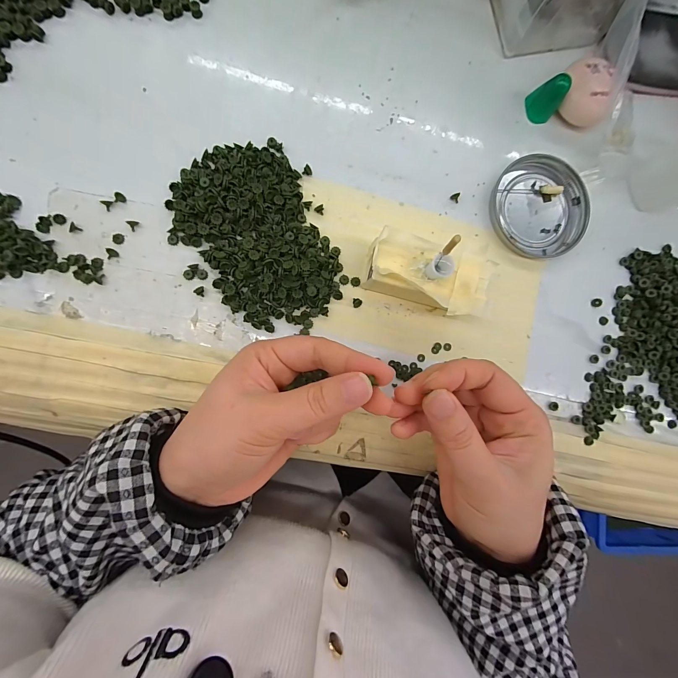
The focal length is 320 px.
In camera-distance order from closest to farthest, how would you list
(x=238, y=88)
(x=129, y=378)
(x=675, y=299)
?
(x=129, y=378) → (x=238, y=88) → (x=675, y=299)

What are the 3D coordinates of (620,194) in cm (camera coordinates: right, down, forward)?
(23.7, -12.2, 27.1)

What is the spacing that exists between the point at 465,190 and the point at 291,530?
286 mm

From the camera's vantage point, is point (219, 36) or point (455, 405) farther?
point (219, 36)

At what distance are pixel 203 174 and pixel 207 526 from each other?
0.22m

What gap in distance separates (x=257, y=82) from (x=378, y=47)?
0.10 metres

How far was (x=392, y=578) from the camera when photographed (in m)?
0.23

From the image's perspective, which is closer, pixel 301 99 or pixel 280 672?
pixel 280 672

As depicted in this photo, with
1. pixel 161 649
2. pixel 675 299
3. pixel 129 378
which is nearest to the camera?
pixel 161 649

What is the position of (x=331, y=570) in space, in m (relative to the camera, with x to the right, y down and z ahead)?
(-0.005, 0.149, 0.207)

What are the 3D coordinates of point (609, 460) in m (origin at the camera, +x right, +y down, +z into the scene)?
(0.212, 0.095, 0.253)

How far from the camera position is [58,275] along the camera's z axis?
0.701ft

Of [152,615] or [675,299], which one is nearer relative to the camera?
[152,615]

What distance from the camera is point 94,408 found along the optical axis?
0.21 metres

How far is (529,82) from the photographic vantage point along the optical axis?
26.3cm

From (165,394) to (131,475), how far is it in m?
0.07

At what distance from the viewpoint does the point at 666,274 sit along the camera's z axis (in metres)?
0.27

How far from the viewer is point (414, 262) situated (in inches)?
8.34

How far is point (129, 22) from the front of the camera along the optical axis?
22.5cm

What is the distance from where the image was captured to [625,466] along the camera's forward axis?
25.4 cm

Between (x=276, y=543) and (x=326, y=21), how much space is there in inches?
14.84

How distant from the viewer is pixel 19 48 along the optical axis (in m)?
0.21

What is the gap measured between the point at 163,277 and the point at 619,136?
1.180ft
